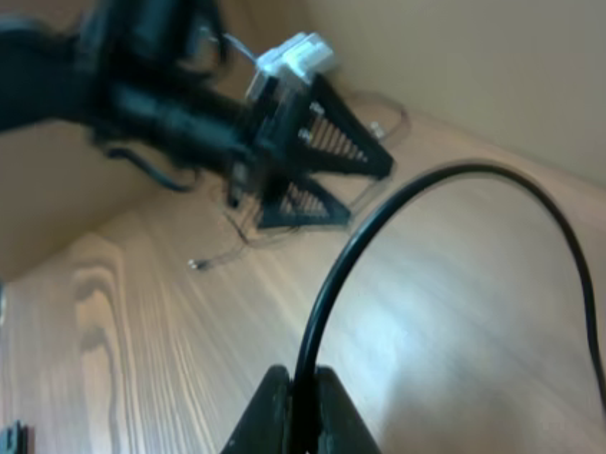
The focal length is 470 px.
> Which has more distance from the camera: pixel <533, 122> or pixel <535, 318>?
pixel <533, 122>
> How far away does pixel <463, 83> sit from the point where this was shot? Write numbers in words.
sixty-four centimetres
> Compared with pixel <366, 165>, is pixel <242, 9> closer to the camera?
no
